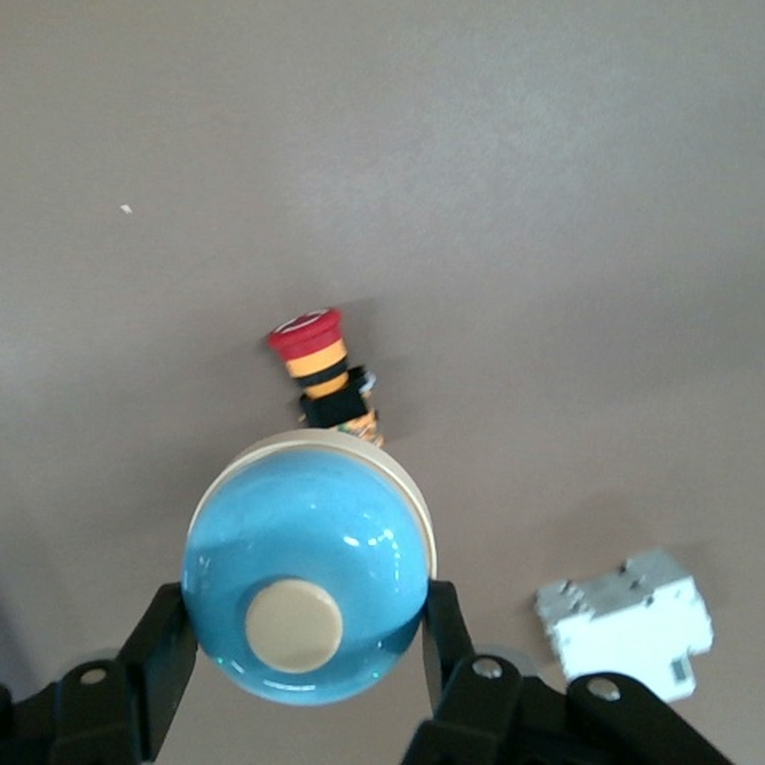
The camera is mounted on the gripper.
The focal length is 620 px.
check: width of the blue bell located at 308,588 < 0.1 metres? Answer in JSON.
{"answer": true}

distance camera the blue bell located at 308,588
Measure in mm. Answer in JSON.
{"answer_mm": 123}

